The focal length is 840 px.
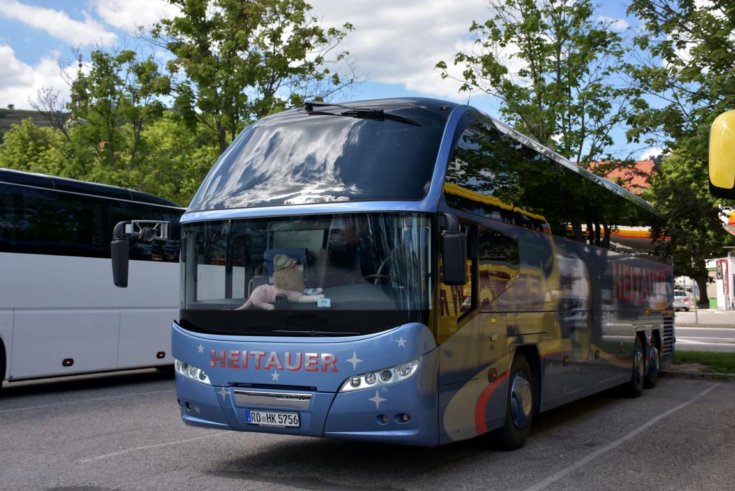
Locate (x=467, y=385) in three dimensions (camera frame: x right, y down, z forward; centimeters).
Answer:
(90, 127, 761)

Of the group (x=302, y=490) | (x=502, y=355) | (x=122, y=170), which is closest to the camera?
(x=302, y=490)

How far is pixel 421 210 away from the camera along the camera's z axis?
23.2 feet

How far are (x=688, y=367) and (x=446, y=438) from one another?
40.2ft

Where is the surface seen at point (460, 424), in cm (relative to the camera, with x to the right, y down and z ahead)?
(82, 159, 745)

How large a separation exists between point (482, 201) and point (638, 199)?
9710mm

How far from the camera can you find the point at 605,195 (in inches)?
534

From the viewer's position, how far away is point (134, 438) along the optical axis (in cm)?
937

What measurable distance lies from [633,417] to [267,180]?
6748 mm

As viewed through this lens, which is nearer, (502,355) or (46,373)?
(502,355)

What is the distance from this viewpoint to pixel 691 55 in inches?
702

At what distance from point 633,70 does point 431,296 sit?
14.7m

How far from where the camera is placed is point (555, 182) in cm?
1101

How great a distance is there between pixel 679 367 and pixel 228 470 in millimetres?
12897

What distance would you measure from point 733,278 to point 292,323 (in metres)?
64.9

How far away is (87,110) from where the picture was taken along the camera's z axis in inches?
1152

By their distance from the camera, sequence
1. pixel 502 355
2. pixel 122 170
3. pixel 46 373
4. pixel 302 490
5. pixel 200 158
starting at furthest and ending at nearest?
1. pixel 200 158
2. pixel 122 170
3. pixel 46 373
4. pixel 502 355
5. pixel 302 490

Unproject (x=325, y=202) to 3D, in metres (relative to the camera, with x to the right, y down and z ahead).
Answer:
(-0.37, -0.38, 7.31)

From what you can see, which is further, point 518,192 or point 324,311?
point 518,192

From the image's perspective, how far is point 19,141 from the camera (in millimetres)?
55375

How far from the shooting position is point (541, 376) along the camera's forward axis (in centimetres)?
949

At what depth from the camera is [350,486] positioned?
7016 millimetres
